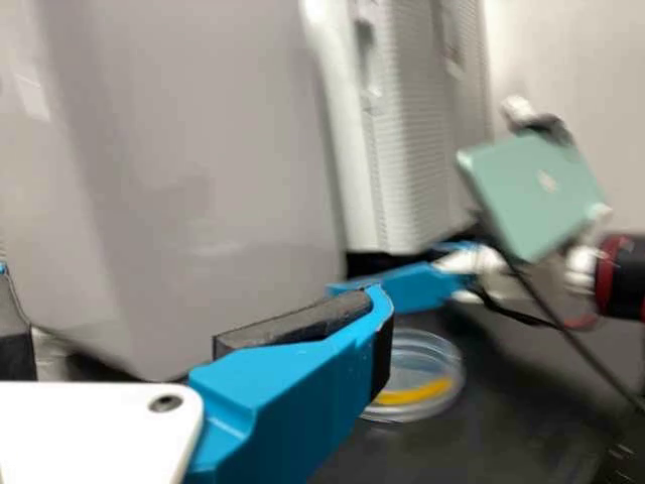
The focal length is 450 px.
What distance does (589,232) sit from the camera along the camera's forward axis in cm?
33.8

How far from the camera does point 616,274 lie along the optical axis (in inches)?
12.20

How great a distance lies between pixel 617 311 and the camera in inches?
12.44

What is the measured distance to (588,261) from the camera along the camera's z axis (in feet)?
1.075

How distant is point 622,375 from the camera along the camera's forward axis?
329 mm

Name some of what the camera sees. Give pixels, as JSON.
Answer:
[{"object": "yellow strip", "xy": [408, 396]}, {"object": "petri dish", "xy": [428, 355]}]
